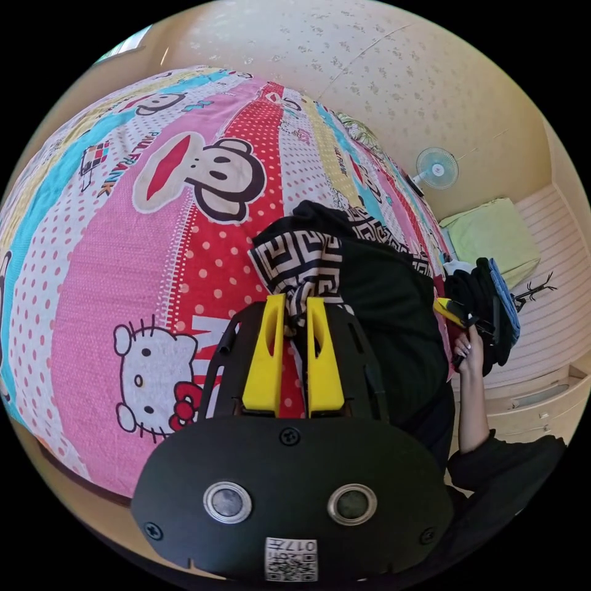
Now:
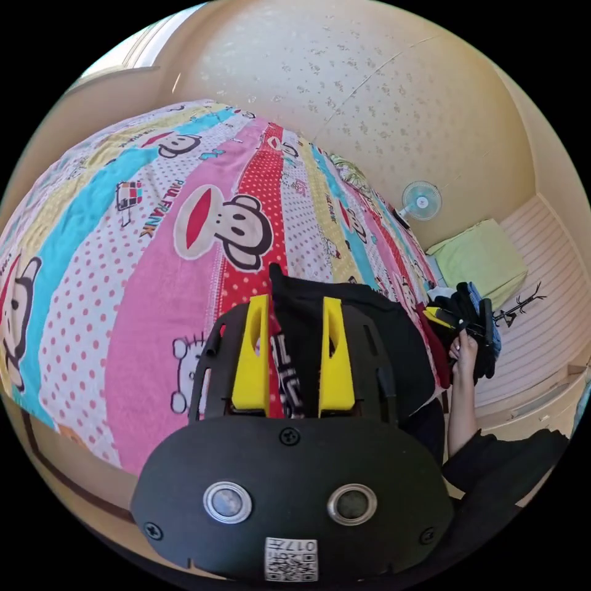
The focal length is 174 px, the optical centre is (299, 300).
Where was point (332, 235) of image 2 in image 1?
[342, 187]
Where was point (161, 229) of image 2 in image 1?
[121, 183]
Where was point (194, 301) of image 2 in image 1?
[146, 268]
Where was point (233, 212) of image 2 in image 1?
[214, 155]
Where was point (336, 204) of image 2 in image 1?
[346, 158]
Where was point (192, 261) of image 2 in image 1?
[150, 215]
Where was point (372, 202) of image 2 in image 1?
[385, 164]
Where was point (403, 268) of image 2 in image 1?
[420, 235]
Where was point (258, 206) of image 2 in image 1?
[249, 149]
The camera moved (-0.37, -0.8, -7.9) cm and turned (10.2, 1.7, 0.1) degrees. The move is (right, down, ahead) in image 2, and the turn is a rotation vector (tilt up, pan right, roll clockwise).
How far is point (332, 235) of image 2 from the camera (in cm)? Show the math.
Match in image 1: (342, 187)
Lens distortion: too large to triangulate
Estimated depth: about 45.3 cm
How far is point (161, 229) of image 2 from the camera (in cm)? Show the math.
Match in image 1: (121, 183)
Lens distortion: too large to triangulate
Estimated depth: about 20.0 cm
